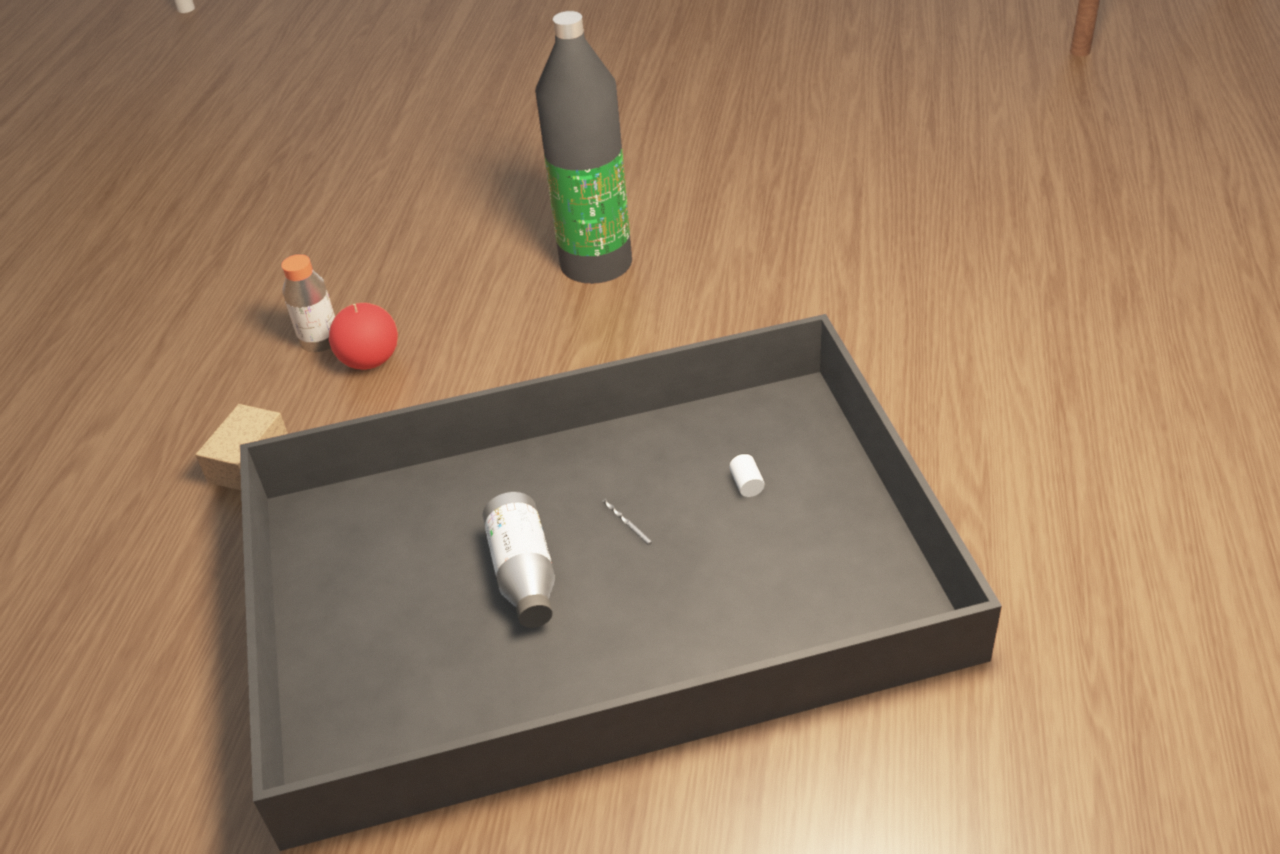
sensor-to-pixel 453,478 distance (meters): 1.28
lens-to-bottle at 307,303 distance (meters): 1.40
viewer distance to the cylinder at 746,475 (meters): 1.22
